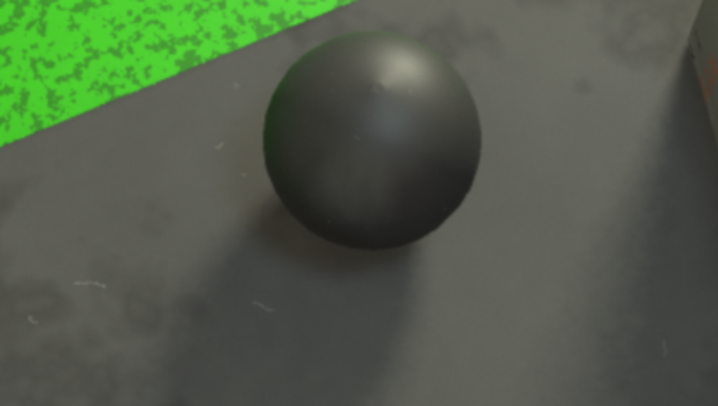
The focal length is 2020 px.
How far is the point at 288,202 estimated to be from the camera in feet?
1.69

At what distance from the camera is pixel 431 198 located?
19.91 inches

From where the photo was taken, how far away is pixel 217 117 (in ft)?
1.83

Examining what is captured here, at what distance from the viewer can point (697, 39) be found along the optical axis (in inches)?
22.20

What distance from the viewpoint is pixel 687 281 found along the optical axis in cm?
54.3

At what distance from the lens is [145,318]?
53.1 centimetres
